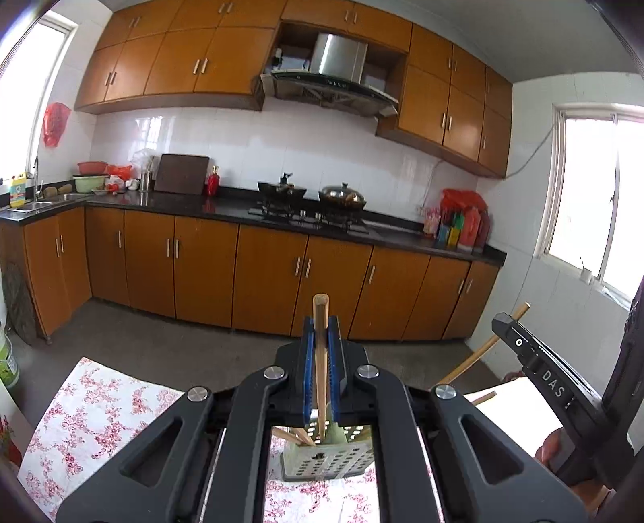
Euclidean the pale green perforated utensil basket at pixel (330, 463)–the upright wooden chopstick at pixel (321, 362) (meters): 0.24
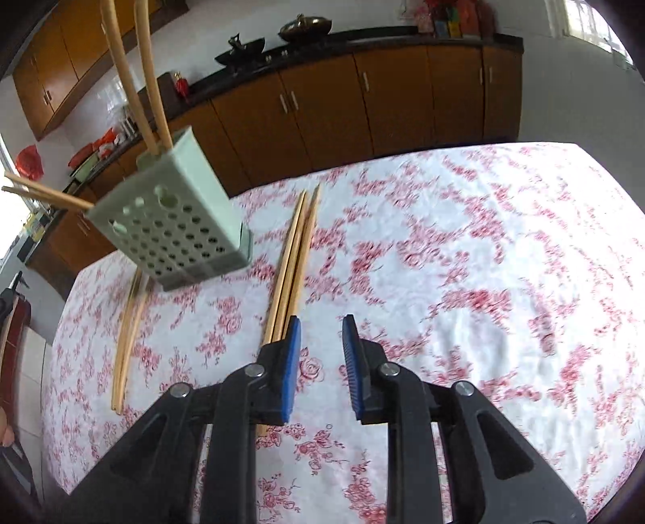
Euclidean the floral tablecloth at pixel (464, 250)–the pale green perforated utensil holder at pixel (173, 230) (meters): 0.27
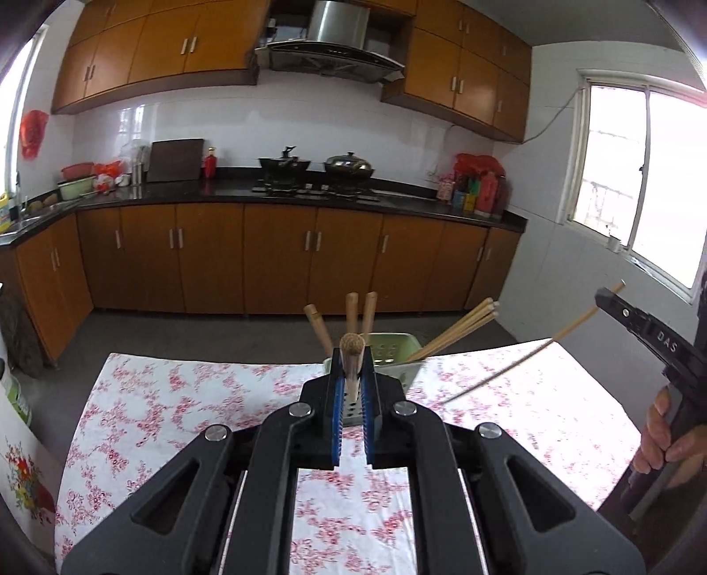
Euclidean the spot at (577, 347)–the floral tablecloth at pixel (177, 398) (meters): 2.08
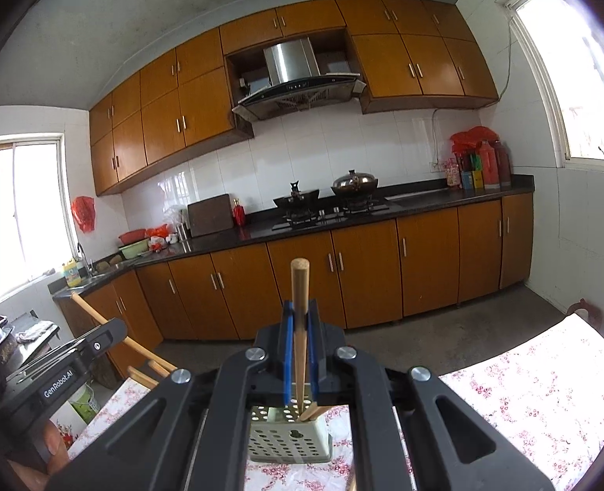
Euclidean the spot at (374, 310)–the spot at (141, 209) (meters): 2.35
